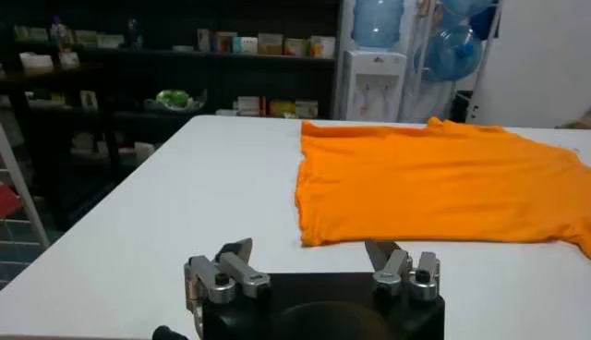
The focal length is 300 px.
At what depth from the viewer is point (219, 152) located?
56.4 cm

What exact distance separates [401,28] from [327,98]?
612mm

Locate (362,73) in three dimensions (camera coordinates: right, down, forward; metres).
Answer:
(0.344, -0.532, 1.624)

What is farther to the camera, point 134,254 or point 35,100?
point 35,100

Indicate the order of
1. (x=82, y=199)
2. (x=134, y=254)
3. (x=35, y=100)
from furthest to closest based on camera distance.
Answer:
(x=35, y=100), (x=82, y=199), (x=134, y=254)

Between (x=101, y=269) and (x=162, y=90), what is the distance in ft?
6.563

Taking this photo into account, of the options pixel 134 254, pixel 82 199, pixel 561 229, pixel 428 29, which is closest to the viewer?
pixel 134 254

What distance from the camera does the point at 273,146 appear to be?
602 mm

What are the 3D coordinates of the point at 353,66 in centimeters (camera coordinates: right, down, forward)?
(29.2, -56.1, 160.8)

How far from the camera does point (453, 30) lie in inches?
64.22

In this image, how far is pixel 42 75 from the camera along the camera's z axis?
1.287 m

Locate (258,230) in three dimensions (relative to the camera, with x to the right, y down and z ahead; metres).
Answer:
(-0.048, 0.068, 0.361)

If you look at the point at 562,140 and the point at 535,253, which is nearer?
the point at 535,253

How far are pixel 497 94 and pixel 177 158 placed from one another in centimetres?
220.5

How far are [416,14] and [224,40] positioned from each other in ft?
3.774

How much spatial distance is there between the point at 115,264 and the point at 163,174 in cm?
20.2

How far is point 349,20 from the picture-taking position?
1819 millimetres

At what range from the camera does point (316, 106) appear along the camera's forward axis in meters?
1.964

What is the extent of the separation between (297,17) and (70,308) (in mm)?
1936

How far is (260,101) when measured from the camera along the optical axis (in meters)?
1.971

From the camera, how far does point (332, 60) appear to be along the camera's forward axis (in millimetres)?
1684

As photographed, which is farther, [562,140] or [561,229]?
[562,140]

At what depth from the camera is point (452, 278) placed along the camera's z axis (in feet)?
0.986
